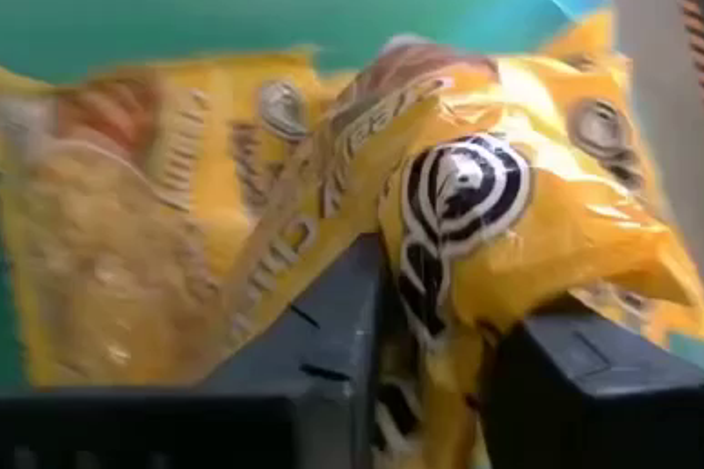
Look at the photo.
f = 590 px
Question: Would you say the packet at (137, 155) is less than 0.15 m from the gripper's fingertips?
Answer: yes

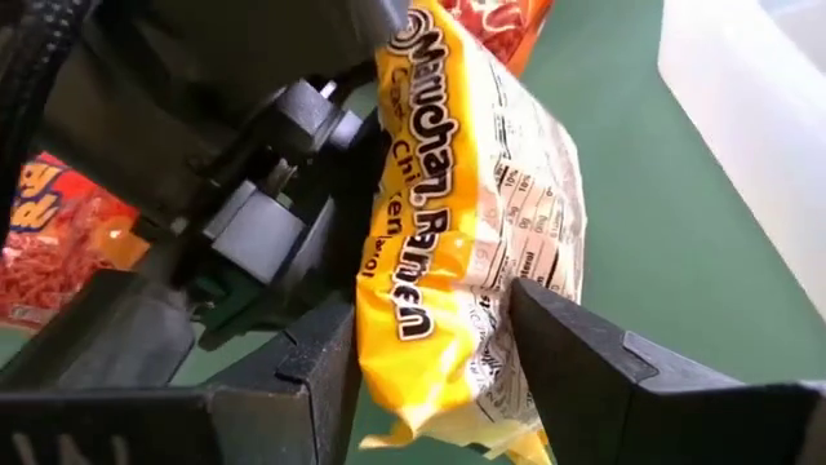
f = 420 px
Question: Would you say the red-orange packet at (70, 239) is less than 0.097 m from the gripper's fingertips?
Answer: no

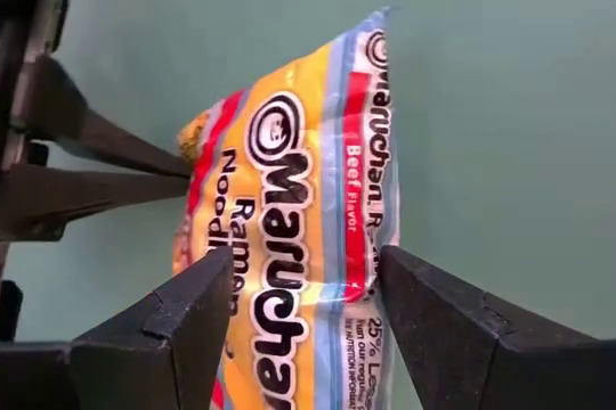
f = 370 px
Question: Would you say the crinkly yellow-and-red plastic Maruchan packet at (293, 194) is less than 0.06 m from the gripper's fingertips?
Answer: yes

